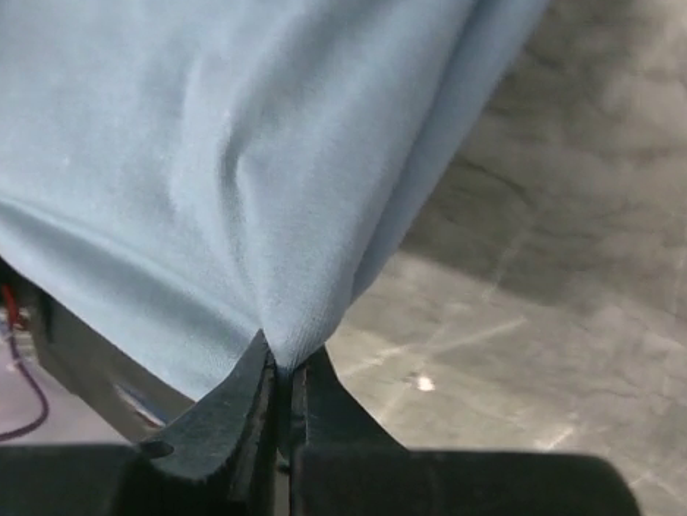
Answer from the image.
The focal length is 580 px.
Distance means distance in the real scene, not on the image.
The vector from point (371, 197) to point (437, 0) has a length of 5.4 centimetres.
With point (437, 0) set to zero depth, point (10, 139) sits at 8.7 centimetres.
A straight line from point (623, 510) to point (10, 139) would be 26.0 centimetres long.
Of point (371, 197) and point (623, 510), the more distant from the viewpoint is point (371, 197).
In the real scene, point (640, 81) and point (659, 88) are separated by 0.5 centimetres, point to point.
